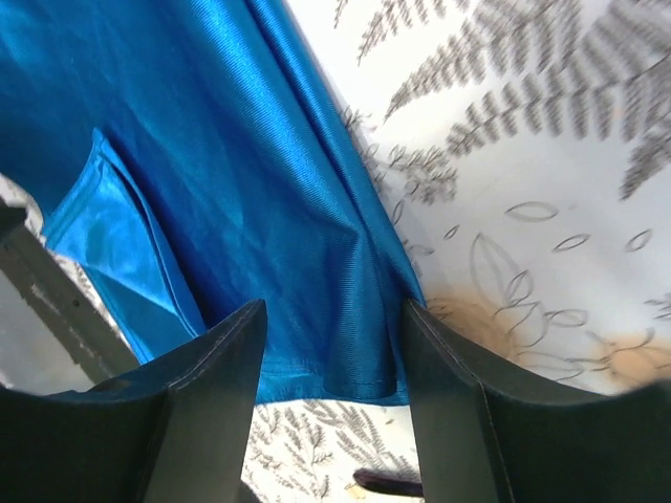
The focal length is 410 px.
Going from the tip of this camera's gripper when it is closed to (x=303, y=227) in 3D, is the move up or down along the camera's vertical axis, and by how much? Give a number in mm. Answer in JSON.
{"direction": "up", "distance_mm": 30}

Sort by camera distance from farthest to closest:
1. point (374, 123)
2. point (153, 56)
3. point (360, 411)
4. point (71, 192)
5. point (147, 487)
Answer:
point (71, 192) > point (360, 411) > point (153, 56) > point (374, 123) > point (147, 487)

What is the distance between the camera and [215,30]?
0.13 m

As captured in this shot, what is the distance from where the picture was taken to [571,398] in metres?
0.06

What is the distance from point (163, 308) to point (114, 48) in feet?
0.46

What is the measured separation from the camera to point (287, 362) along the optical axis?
197 millimetres

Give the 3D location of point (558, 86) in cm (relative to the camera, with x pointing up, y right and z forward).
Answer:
(4.1, 5.4, 9.9)

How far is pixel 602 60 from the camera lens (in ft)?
0.30

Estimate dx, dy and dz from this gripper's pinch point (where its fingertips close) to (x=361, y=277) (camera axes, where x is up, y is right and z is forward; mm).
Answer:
(12, 10, -5)

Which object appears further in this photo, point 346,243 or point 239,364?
point 346,243

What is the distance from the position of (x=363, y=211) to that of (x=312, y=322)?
62 mm

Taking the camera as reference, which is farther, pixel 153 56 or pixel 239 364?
pixel 153 56

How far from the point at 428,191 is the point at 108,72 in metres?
0.15

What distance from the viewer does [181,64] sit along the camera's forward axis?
0.15 metres

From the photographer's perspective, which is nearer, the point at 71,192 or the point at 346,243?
the point at 346,243

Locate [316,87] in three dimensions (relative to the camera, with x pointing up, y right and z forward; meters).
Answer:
(0.054, -0.006, 0.130)

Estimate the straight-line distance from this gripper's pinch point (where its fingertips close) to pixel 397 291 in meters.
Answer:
0.02

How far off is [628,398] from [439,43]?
100mm

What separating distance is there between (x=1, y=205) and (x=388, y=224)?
0.27 m

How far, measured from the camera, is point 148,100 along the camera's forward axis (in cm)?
17.5

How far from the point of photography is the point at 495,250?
12.5 centimetres

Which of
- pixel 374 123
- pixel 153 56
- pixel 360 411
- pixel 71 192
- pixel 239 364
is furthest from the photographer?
pixel 71 192

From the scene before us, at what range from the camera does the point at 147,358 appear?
274 mm

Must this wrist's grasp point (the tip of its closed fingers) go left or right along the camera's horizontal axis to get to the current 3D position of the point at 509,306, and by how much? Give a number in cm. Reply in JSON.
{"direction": "right", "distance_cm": 5.6}

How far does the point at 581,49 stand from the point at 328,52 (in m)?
0.07

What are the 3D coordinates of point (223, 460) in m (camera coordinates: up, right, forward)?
(-0.047, -0.026, 0.093)

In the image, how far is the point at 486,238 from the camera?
12.5 centimetres
